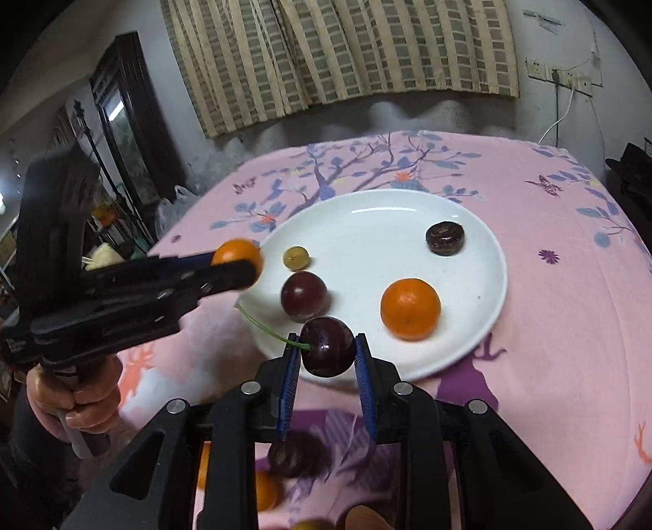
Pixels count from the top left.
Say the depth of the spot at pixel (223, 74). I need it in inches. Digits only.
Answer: 31
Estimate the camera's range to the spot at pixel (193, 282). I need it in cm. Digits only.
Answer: 12
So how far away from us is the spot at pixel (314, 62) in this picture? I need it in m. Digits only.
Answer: 0.62
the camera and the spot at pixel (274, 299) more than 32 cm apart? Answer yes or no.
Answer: no
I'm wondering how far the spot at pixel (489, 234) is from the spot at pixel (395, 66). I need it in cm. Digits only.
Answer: 79
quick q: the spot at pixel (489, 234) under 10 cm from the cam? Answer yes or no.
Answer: no
